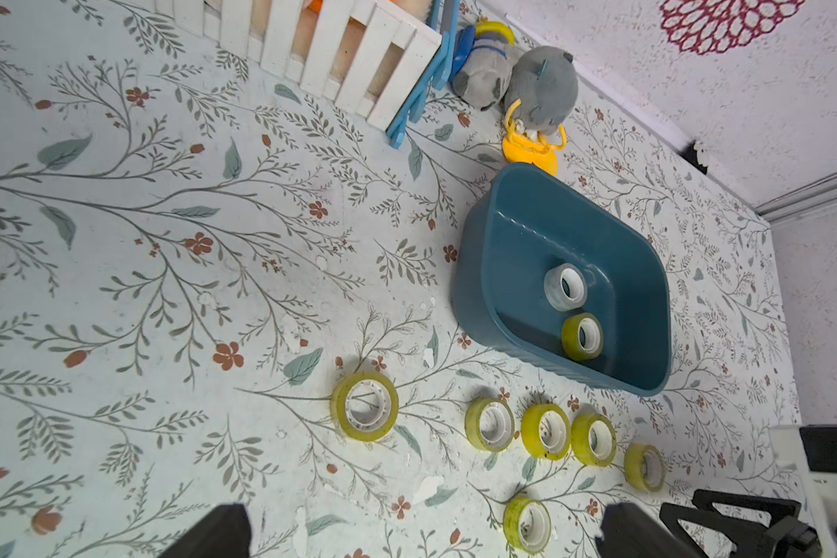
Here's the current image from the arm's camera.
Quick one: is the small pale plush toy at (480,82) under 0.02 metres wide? no
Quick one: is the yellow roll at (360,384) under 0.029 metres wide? no
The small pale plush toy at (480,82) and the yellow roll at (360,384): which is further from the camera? small pale plush toy
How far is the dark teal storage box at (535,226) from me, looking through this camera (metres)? 0.433
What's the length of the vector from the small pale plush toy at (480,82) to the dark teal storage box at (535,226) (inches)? 5.9
